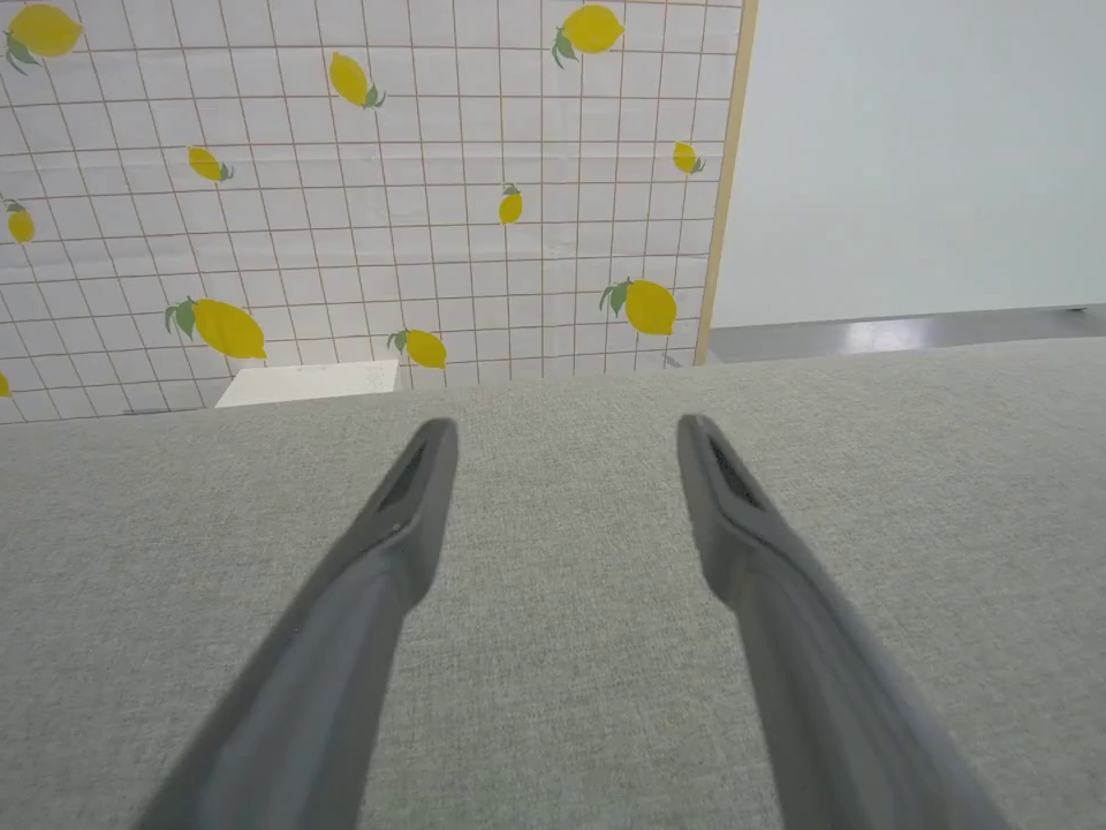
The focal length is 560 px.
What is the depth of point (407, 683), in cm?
15.7
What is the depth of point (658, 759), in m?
0.139
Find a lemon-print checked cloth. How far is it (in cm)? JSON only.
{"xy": [274, 173], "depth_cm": 68.2}
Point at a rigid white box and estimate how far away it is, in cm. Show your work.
Location: (308, 379)
Opposite edges: (227, 389), (397, 373)
Apparent size = sqrt((397 - 227)**2 + (389 - 373)**2) = 171 px
Real size ~ 23.1 cm
Depth = focal length * real size / apparent size = 560 * 23.1 / 171 = 75.6 cm
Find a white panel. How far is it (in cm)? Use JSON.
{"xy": [966, 151], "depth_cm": 98.8}
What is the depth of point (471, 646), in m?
0.167
